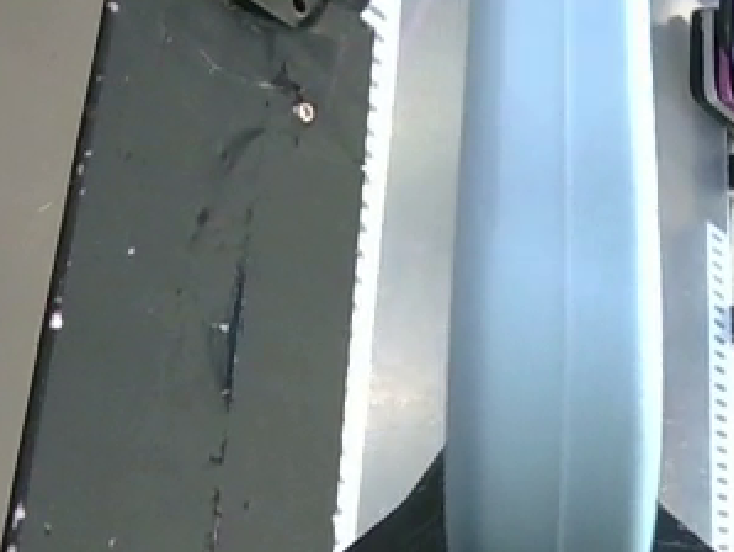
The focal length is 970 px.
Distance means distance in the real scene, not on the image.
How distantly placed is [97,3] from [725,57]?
0.490 meters

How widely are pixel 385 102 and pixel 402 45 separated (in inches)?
1.35

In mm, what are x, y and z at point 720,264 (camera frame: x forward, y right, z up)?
(675, 258, 9)

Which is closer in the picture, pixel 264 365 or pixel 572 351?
pixel 572 351

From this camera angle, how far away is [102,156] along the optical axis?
1.010ft

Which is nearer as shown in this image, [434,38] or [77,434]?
[77,434]

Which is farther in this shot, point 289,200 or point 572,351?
point 289,200

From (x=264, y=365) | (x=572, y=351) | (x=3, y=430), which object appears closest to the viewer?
(x=572, y=351)

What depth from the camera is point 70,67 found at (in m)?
0.306

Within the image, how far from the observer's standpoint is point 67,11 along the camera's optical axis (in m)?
0.309

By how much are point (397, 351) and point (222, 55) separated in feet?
0.426

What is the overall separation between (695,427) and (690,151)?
199 mm

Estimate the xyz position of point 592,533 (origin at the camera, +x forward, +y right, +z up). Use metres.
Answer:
(0.059, 0.014, -0.016)

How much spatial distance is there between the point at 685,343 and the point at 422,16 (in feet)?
0.963

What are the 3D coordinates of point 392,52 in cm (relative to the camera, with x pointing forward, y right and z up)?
(42.2, 1.2, 9.5)

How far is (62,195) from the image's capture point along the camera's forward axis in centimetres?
29.7

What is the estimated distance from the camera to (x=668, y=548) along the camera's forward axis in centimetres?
8.9

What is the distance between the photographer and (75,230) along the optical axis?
0.297 meters

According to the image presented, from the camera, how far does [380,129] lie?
0.406 meters

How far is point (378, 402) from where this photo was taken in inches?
14.83

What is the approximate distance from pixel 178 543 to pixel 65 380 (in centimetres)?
6.0

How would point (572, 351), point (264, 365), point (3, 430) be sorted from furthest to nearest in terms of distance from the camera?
1. point (264, 365)
2. point (3, 430)
3. point (572, 351)

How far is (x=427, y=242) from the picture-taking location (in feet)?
1.373
